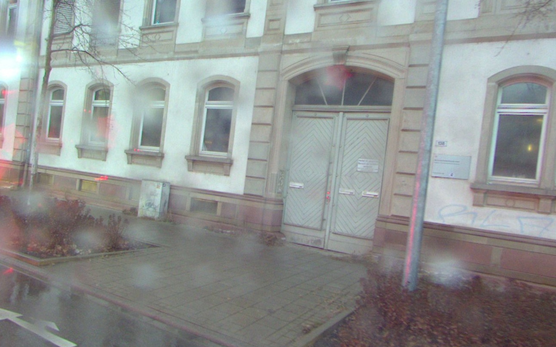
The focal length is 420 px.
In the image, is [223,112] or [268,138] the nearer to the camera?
[268,138]

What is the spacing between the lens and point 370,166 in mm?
9646

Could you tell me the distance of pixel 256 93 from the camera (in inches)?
414

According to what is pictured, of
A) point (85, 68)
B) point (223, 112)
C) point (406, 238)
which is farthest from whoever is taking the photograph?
point (85, 68)

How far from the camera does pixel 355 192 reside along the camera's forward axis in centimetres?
976

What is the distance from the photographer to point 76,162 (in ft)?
45.3

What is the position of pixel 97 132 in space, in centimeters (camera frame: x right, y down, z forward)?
(-616, -134, 1413)

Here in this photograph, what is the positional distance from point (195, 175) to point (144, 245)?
11.3ft

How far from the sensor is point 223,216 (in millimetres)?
10759

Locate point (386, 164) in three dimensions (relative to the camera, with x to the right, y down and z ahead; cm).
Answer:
(227, -18, 907)

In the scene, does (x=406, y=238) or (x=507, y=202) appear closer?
(x=507, y=202)

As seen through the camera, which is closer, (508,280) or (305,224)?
(508,280)

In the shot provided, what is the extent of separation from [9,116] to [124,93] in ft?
20.1

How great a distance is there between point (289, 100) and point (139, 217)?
204 inches

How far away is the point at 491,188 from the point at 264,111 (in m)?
5.16

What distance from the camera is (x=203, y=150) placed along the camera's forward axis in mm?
11531

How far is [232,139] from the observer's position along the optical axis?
10.8 m

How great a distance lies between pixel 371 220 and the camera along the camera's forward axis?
9.53 meters

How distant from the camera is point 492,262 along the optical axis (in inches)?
314

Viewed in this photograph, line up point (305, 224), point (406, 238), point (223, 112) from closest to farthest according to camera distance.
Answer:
point (406, 238) < point (305, 224) < point (223, 112)

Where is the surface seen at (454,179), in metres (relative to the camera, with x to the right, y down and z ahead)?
(3.40, 0.13, 8.44)

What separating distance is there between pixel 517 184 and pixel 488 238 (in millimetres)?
1086

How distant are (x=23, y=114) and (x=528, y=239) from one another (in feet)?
52.1
